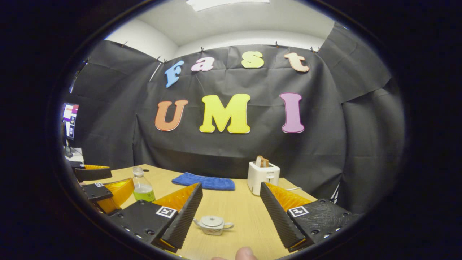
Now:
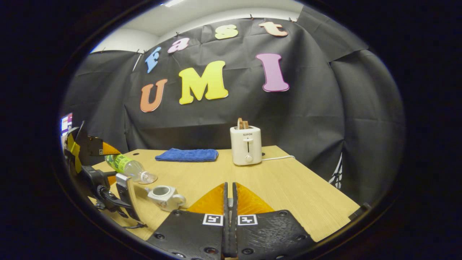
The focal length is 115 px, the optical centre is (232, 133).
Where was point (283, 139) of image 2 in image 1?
[291, 173]
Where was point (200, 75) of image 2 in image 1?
[224, 106]
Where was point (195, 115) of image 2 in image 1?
[215, 145]
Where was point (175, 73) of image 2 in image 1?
[198, 96]
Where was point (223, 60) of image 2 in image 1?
[248, 94]
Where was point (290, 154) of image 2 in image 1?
[297, 185]
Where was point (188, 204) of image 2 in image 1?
[229, 231]
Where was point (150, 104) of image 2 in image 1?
[167, 123]
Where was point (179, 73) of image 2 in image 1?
[203, 99]
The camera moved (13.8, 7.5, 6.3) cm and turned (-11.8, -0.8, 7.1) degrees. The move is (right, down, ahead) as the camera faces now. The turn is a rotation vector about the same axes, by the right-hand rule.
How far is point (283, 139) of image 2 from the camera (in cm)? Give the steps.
Same point in image 1: (291, 173)
Lens distortion: too large to triangulate
Estimated depth ≈ 66.7 cm
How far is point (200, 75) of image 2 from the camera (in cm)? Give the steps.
Same point in image 1: (224, 106)
Lens distortion: too large to triangulate
Estimated depth ≈ 69.3 cm
